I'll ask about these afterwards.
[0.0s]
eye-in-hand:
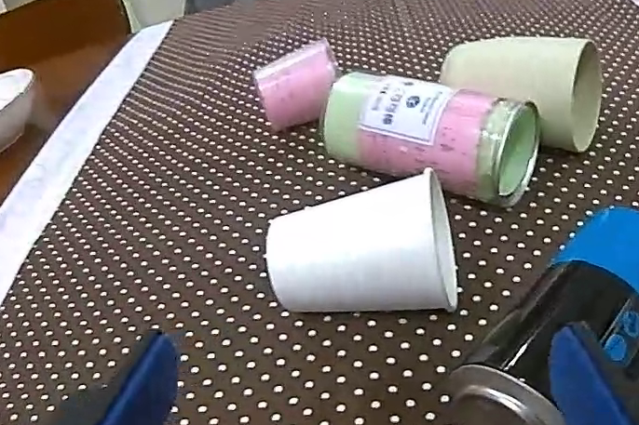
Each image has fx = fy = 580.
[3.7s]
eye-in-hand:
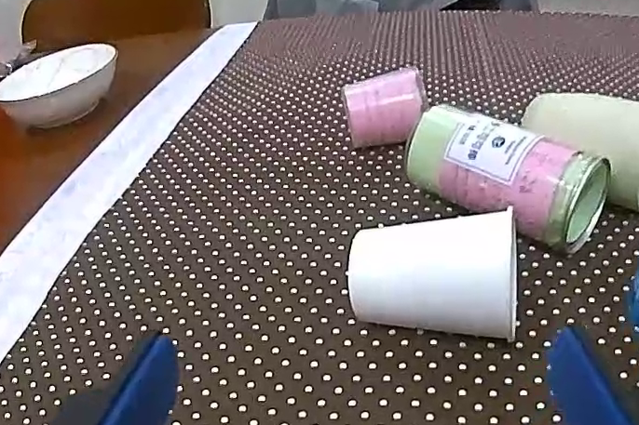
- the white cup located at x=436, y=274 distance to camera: 11 inches
